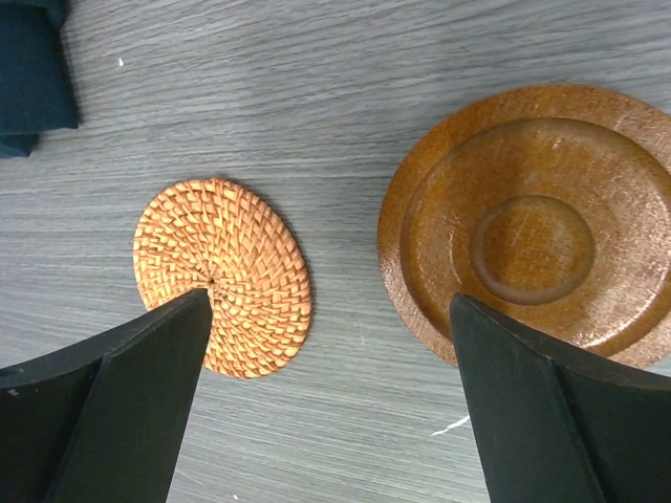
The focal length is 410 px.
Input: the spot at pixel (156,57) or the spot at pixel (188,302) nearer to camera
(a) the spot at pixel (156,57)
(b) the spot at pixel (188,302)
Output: b
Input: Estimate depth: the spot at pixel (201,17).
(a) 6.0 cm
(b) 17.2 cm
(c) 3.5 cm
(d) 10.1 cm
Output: b
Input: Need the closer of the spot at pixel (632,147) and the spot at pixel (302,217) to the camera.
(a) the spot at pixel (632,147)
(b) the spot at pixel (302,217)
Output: a
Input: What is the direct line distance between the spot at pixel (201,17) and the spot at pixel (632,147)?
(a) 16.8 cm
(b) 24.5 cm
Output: a
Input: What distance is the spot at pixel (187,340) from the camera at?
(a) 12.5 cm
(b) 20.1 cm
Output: a
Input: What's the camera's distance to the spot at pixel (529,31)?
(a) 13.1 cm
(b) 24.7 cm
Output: a
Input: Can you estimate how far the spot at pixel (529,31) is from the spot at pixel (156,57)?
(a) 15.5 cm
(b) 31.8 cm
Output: a
